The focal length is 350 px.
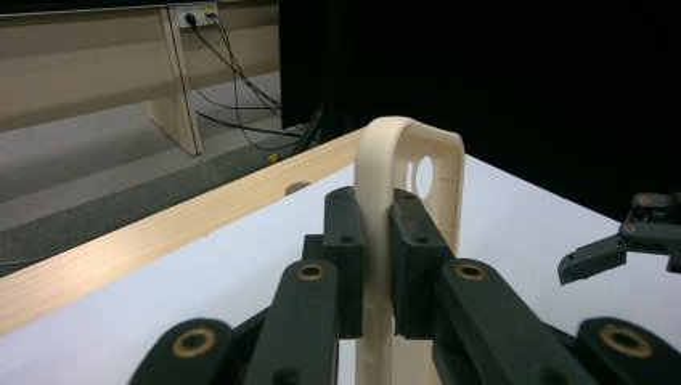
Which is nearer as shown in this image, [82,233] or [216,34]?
[82,233]

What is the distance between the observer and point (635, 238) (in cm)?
20.2

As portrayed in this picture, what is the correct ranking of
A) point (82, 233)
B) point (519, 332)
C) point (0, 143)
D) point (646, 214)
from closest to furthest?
1. point (519, 332)
2. point (646, 214)
3. point (82, 233)
4. point (0, 143)

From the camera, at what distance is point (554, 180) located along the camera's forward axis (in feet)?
3.181

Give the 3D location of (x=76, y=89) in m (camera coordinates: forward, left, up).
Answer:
(1.280, 0.978, 0.386)

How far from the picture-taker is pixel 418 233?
8.0cm

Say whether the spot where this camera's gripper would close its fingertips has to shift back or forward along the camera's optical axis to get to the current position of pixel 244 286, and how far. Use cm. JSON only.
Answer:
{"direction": "forward", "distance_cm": 22.3}

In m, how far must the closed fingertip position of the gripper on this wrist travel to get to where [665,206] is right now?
0.199

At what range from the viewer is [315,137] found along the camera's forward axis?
156.2 cm

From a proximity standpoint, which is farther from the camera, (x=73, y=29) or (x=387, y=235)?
(x=73, y=29)

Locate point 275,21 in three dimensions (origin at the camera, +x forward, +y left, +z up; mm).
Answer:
(1641, 306, 811)

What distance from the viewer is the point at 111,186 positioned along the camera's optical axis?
4.972 feet

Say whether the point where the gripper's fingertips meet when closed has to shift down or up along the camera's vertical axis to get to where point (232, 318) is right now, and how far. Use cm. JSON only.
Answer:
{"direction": "down", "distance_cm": 10.4}

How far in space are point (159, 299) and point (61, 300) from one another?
0.349ft

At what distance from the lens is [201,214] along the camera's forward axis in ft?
1.462

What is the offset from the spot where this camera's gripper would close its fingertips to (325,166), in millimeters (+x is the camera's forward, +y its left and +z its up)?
(436, 33, 50)

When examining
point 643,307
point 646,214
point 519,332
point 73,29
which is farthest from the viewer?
point 73,29

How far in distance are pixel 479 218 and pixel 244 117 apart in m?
1.861

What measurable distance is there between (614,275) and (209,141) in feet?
5.942

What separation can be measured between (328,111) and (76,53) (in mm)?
937

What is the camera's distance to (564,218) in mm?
438

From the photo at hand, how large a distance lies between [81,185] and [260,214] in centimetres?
150.6

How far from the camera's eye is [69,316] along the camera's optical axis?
29.9 centimetres

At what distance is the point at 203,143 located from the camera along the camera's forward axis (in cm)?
183.4

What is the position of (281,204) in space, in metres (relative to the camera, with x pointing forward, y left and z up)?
(0.438, 0.073, -0.015)

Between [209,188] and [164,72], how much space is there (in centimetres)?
51.8

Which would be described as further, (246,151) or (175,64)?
(246,151)
